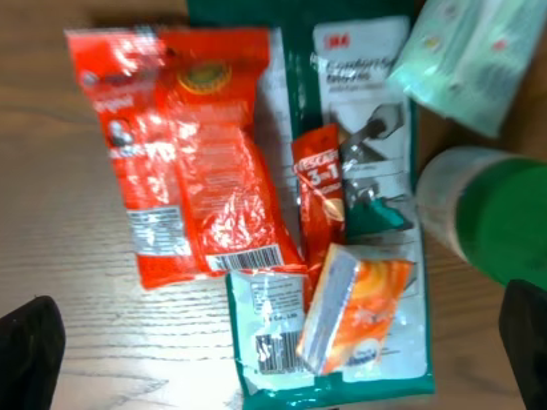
The green-capped white bottle is positioned to the gripper's right.
The mint tissue pack seen at (489, 24) is positioned to the gripper's right.
The small orange packet is positioned to the gripper's right.
The red snack bag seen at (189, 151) is positioned to the gripper's left.
The green flat pack seen at (349, 77) is positioned to the gripper's right.
Along the gripper's pointing direction, the mint tissue pack seen at (489, 24) lies ahead of the fingertips by 19.3cm.
